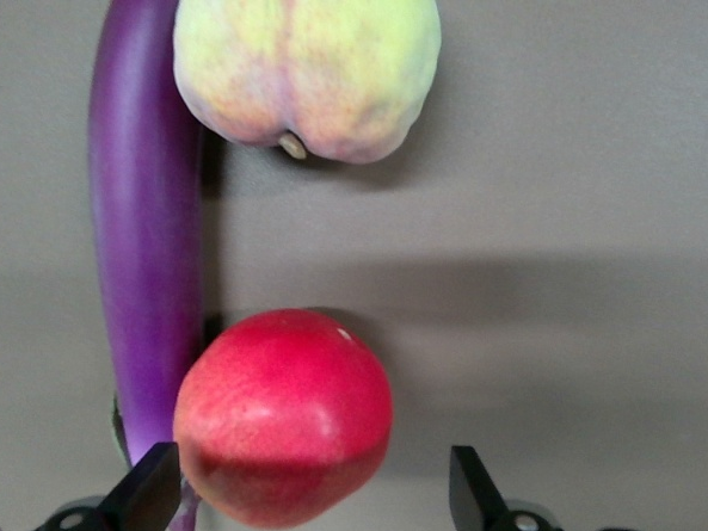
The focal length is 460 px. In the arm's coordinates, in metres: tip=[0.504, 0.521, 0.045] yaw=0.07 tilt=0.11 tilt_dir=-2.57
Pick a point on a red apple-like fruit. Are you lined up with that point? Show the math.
Red apple-like fruit: pixel (283, 411)
Where the gripper would land: (318, 456)
Gap right in the picture ~ -0.009 m
Gap up in the picture ~ 0.024 m
Picture right, in the arm's axes = (cos(yaw), sin(yaw)) = (cos(0.07), sin(0.07)) = (0.998, 0.070)
Picture up, in the arm's axes = (-sin(yaw), cos(yaw)) = (-0.070, 0.998)
Move = gap right * picture right + gap up * picture up = -0.009 * (0.998, 0.070) + 0.024 * (-0.070, 0.998) = (-0.011, 0.023) m
Goal = tip + move = (0.504, 0.521) + (-0.011, 0.023) = (0.493, 0.544) m
Distance to move = sqrt((-0.011)**2 + 0.023**2) = 0.025 m
Lined up (within 0.02 m)? 0.025 >= 0.02, so no
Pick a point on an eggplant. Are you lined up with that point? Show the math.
Eggplant: pixel (145, 239)
Where the gripper would land: (318, 456)
Gap right in the picture ~ -0.065 m
Gap up in the picture ~ 0.077 m
Picture right, in the arm's axes = (cos(yaw), sin(yaw)) = (cos(0.07), sin(0.07)) = (0.998, 0.070)
Picture up, in the arm's axes = (-sin(yaw), cos(yaw)) = (-0.070, 0.998)
Move = gap right * picture right + gap up * picture up = -0.065 * (0.998, 0.070) + 0.077 * (-0.070, 0.998) = (-0.070, 0.072) m
Goal = tip + move = (0.504, 0.521) + (-0.070, 0.072) = (0.434, 0.593) m
Distance to move = sqrt((-0.070)**2 + 0.072**2) = 0.100 m
Lined up (within 0.02 m)? 0.100 >= 0.02, so no
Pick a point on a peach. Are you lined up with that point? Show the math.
Peach: pixel (307, 72)
Where the gripper would land: (318, 456)
Gap right in the picture ~ 0.003 m
Gap up in the picture ~ 0.122 m
Picture right, in the arm's axes = (cos(yaw), sin(yaw)) = (cos(0.07), sin(0.07)) = (0.998, 0.070)
Picture up, in the arm's axes = (-sin(yaw), cos(yaw)) = (-0.070, 0.998)
Move = gap right * picture right + gap up * picture up = 0.003 * (0.998, 0.070) + 0.122 * (-0.070, 0.998) = (-0.006, 0.122) m
Goal = tip + move = (0.504, 0.521) + (-0.006, 0.122) = (0.498, 0.643) m
Distance to move = sqrt((-0.006)**2 + 0.122**2) = 0.122 m
Lined up (within 0.02 m)? 0.122 >= 0.02, so no
